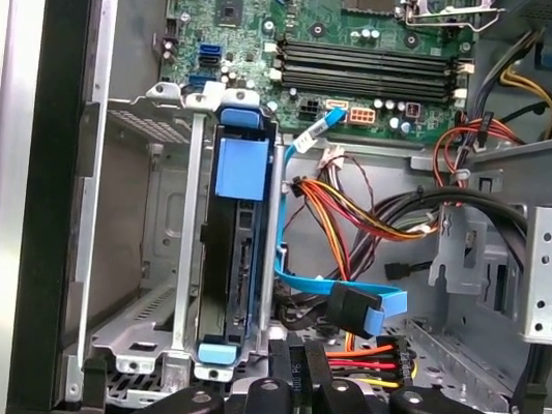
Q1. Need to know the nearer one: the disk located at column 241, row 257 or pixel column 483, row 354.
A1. The disk located at column 241, row 257.

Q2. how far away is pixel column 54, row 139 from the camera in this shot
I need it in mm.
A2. Approx. 164 mm.

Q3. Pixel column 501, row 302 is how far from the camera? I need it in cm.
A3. Approx. 32.9 cm.

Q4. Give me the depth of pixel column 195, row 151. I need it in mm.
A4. Approx. 184 mm.

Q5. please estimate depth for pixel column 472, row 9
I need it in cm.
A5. Approx. 30.0 cm.

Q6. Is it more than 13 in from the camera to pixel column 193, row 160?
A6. No.

